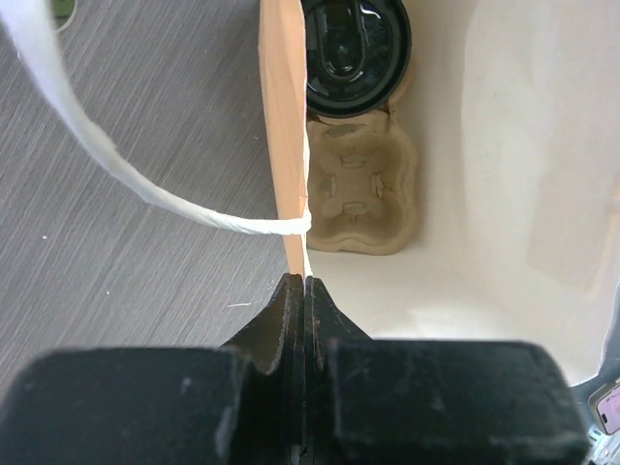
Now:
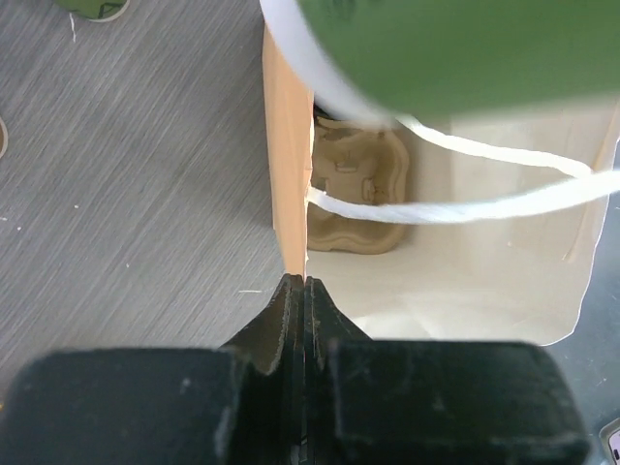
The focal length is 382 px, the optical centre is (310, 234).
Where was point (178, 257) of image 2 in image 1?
[161, 278]
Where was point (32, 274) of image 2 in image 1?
[5, 313]
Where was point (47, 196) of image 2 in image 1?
[11, 229]
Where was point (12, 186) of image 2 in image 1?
out of view
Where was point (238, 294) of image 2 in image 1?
[227, 308]
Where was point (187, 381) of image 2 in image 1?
on the gripper
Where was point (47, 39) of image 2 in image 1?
out of view
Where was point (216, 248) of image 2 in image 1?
[199, 265]
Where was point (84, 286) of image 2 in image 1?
[64, 318]
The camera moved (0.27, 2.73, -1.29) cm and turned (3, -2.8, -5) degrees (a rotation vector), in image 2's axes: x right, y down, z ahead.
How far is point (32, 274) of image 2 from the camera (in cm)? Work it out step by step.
Same point in image 1: (5, 313)
Lens distortion: small
Corrected for the turn = (5, 313) rotated by (-3, 2.8, 5) degrees = (25, 305)
Disparity in y = 305 - 274 = 31 px
Pixels from centre = 305 - 234 = 71 px
Depth = (focal length * move down - pixels from centre * move ahead) / disparity = (382 * 2.73 - 71 * (-1.29)) / 31 = (1042.86 - (-91.59)) / 31 = 1134.45 / 31 = 36.6 cm
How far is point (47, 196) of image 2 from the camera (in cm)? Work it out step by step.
Same point in image 1: (11, 229)
Lens distortion: small
Corrected for the turn = (11, 229) rotated by (-3, 2.8, 5) degrees = (41, 225)
Disparity in y = 225 - 196 = 29 px
Pixels from centre = 225 - 234 = -9 px
Depth = (focal length * move down - pixels from centre * move ahead) / disparity = (382 * 2.73 - (-9) * (-1.29)) / 29 = (1042.86 - 11.61) / 29 = 1031.25 / 29 = 35.6 cm
